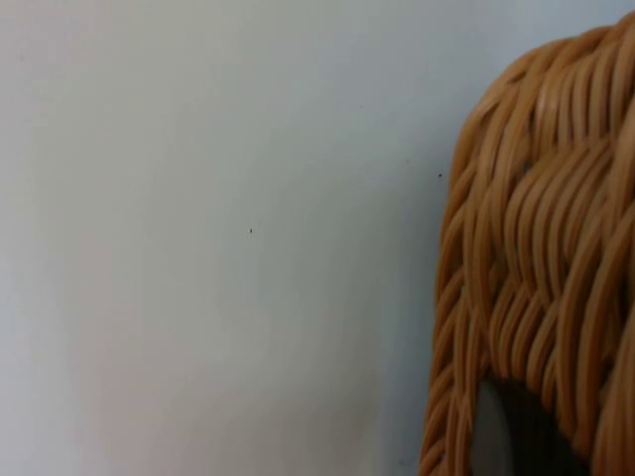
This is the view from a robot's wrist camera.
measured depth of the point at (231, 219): 20.8 centimetres
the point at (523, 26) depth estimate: 28.8 centimetres
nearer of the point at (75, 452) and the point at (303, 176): the point at (75, 452)
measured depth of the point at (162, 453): 21.5 centimetres
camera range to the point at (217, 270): 20.9 centimetres
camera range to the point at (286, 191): 21.9 centimetres
